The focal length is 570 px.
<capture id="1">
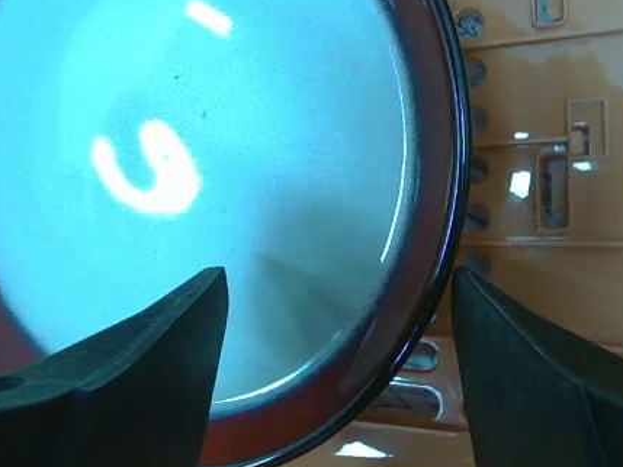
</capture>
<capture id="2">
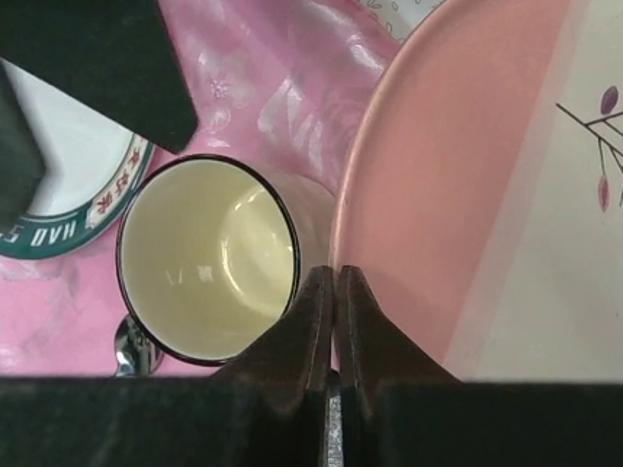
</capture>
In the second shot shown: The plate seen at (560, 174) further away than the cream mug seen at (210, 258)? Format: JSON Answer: {"result": false}
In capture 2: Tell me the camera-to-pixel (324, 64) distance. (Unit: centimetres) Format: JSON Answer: {"result_cm": 28.1}
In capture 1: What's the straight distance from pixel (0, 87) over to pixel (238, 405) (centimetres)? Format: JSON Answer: {"result_cm": 13.6}
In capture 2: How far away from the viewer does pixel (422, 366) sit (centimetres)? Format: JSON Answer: {"result_cm": 8.4}
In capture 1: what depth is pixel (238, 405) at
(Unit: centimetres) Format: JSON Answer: {"result_cm": 17.5}
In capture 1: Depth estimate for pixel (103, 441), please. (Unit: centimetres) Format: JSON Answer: {"result_cm": 7.8}
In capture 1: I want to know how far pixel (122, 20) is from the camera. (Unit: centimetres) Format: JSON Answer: {"result_cm": 18.0}
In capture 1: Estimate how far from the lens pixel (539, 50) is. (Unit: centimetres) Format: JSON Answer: {"result_cm": 16.9}
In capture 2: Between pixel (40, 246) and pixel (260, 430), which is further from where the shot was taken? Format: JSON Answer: {"result": "pixel (40, 246)"}
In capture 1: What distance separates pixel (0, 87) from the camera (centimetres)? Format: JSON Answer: {"result_cm": 20.1}
